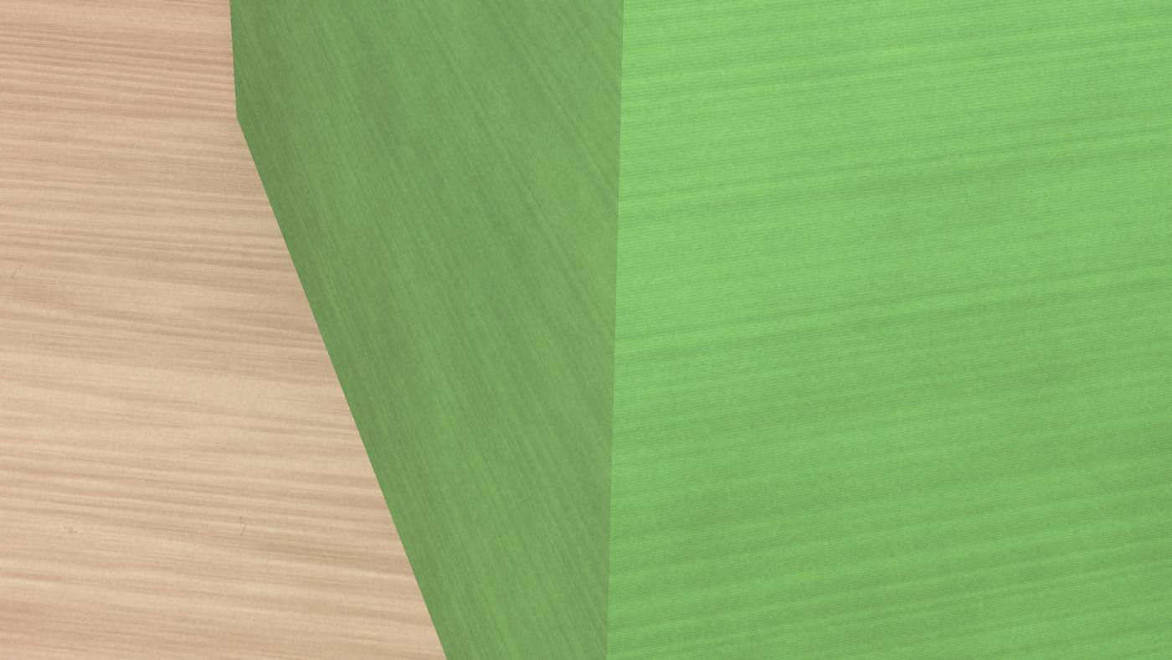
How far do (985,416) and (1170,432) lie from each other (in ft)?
0.122

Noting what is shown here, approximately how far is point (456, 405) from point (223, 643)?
0.313 feet

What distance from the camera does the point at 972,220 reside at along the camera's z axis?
417mm

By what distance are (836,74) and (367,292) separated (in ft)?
0.821

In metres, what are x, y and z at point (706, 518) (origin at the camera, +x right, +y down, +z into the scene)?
(0.020, 0.031, 0.432)

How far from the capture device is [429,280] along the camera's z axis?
1.802 feet

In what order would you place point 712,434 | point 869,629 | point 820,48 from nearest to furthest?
point 820,48 → point 712,434 → point 869,629

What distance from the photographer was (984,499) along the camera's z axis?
1.470 feet

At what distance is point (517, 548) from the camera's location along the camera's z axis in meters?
0.499

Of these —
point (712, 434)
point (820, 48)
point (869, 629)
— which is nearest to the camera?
point (820, 48)

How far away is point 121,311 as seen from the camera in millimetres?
716

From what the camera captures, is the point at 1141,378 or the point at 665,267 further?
the point at 1141,378

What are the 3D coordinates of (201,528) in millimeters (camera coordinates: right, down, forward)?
(-93, 48, 630)

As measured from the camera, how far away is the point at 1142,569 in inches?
18.40

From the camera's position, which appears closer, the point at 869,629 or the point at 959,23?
the point at 959,23

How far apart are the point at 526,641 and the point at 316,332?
0.727 feet

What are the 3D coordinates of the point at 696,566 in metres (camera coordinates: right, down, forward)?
(0.019, 0.040, 0.437)

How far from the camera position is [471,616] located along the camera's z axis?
21.79 inches

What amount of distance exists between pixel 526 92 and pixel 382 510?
21.6 cm

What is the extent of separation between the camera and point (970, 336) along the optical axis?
429mm

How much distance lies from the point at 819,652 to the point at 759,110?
11.0 centimetres

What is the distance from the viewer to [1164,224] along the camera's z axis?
428mm
